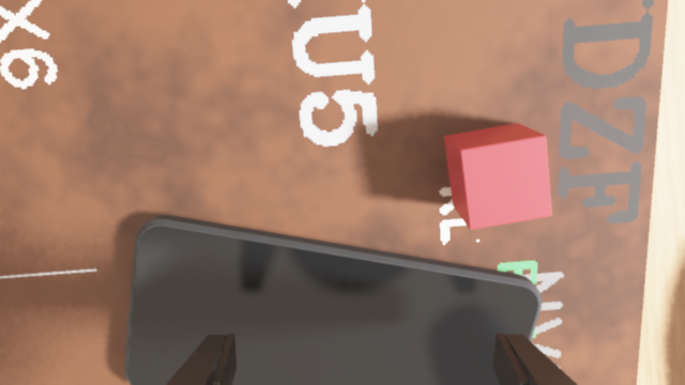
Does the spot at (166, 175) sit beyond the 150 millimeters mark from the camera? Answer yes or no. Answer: Yes.
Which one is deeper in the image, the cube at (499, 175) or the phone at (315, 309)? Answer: phone
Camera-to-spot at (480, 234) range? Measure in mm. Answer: 195
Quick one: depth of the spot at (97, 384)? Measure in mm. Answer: 211
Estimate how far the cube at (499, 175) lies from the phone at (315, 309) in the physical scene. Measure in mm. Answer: 81
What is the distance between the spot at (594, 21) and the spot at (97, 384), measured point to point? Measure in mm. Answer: 226
